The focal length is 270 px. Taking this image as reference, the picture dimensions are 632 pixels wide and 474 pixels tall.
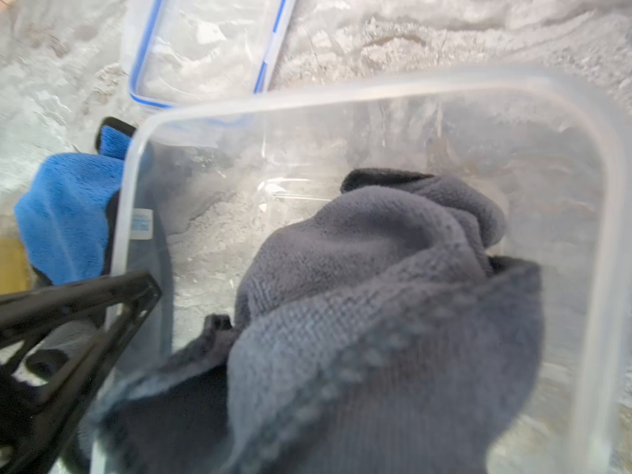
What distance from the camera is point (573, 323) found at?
0.136 meters

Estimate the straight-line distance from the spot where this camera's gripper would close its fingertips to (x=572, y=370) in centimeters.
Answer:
13.4

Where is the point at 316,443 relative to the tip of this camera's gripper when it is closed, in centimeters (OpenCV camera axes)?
(0.3, -1.4, -4.7)

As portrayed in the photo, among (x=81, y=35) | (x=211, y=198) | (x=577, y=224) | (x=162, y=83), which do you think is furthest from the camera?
(x=81, y=35)

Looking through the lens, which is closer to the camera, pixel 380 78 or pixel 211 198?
pixel 380 78

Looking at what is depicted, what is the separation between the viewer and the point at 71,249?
0.652 ft

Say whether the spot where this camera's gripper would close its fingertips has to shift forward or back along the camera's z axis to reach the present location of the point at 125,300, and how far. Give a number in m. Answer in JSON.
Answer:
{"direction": "forward", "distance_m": 0.019}

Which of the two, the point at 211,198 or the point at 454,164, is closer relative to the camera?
the point at 454,164

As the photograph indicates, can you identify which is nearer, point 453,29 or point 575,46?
point 575,46

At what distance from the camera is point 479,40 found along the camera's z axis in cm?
16.2

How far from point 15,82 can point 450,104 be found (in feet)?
1.799

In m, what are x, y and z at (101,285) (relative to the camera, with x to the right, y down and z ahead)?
(-0.090, 0.019, 0.107)

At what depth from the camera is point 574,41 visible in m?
0.147

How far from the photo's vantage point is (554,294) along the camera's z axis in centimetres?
13.9

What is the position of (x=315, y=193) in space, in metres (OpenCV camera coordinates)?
(-0.001, -0.029, 0.187)

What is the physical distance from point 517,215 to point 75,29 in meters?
0.493

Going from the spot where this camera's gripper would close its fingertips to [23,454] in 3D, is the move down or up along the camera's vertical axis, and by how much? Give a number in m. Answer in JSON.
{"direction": "down", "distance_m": 0.019}

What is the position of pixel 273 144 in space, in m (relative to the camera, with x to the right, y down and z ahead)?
(-0.033, -0.066, 0.202)

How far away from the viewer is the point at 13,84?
35.0 centimetres

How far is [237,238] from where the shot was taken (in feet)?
0.673

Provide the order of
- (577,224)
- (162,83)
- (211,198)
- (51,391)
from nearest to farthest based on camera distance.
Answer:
(51,391) → (577,224) → (211,198) → (162,83)

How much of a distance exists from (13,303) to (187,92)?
8.10 inches

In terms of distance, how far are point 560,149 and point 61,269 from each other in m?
0.364

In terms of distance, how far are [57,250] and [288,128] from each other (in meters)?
0.220

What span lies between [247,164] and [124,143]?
9.8 cm

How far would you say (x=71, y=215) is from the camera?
19.3cm

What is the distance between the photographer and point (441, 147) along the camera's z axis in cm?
16.3
